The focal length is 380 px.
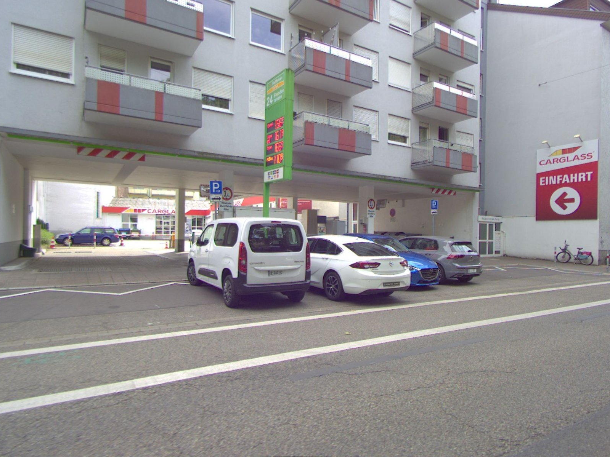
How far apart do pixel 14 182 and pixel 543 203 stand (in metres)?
26.0

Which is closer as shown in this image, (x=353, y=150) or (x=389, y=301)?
(x=389, y=301)

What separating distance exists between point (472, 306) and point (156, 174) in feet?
49.7

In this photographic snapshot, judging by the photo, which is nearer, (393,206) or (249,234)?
(249,234)

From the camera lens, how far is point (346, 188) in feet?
75.1

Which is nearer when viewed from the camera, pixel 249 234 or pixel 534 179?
pixel 249 234

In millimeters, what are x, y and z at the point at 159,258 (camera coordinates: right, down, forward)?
(-5639, 1132, 14372)

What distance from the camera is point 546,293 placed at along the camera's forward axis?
9.73 meters

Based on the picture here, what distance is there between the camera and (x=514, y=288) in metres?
10.8

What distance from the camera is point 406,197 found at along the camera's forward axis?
2681 centimetres

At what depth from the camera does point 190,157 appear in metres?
13.7

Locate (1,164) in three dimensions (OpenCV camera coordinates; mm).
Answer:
(-9400, -1904, 11424)

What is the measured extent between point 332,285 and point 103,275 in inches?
251

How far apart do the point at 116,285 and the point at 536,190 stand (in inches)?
894

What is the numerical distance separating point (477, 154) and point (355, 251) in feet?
65.7

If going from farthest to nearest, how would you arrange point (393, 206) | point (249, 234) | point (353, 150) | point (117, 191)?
point (117, 191)
point (393, 206)
point (353, 150)
point (249, 234)

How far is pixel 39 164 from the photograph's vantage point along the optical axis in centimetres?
1566

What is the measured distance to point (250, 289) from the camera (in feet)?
24.4

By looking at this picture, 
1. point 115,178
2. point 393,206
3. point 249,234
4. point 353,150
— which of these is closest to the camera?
point 249,234

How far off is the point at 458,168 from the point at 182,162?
14447mm

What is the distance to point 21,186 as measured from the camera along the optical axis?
15606 mm

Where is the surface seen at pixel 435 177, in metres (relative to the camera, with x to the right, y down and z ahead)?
(7.26, -2.71, 21.03)

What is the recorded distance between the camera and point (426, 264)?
10663 millimetres
